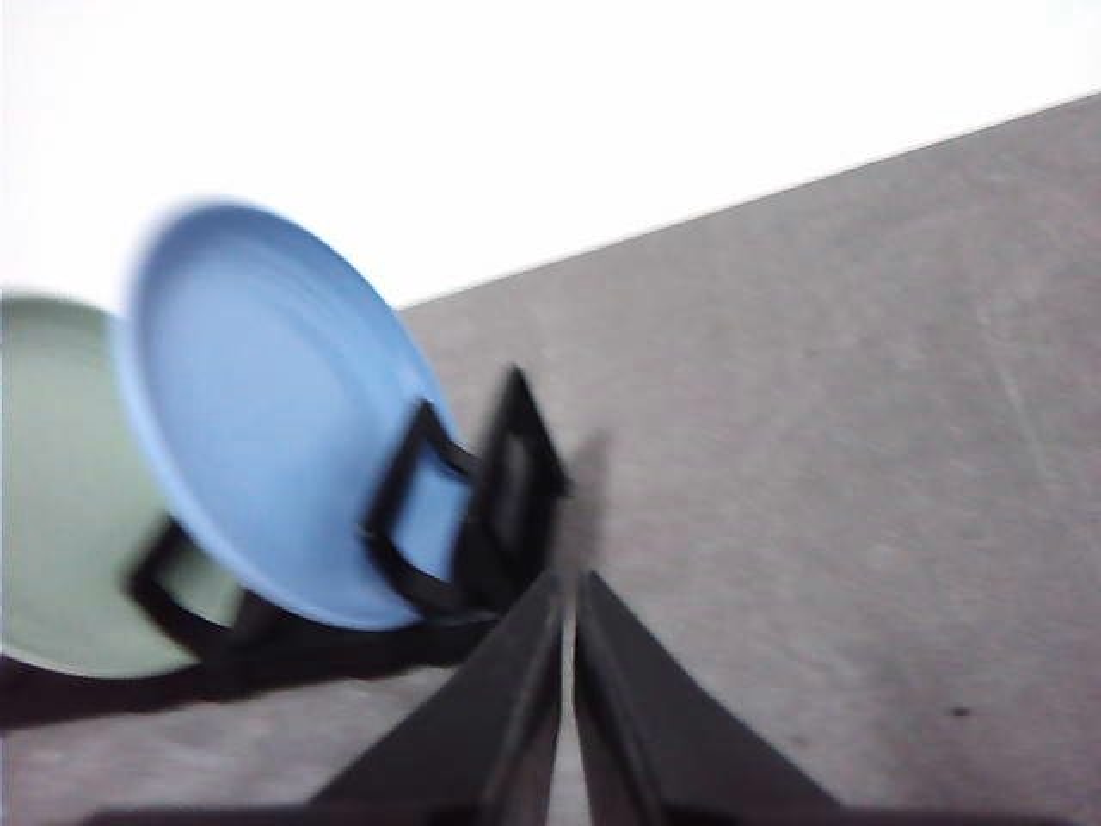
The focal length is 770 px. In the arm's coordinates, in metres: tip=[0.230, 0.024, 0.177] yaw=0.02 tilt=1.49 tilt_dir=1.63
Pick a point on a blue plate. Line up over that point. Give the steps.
Blue plate: pixel (284, 403)
Spot straight below the gripper: below the image
Error right in the image ≈ -0.146 m
Error up in the image ≈ 0.219 m
Image right, in the arm's axes = (cos(yaw), sin(yaw)) = (cos(0.02), sin(0.02)) = (1.000, 0.020)
Image up, in the arm's axes = (-sin(yaw), cos(yaw)) = (-0.020, 1.000)
Move = error right · image right + error up · image up = -0.146 · (1.000, 0.020) + 0.219 · (-0.020, 1.000) = (-0.150, 0.216) m
Target = tip + move = (0.230, 0.024) + (-0.150, 0.216) = (0.080, 0.240) m
Length of the move = √((-0.150)² + 0.216²) = 0.263 m
Lined up to begin with (within 0.02 m)? 0.263 ≥ 0.02, so no
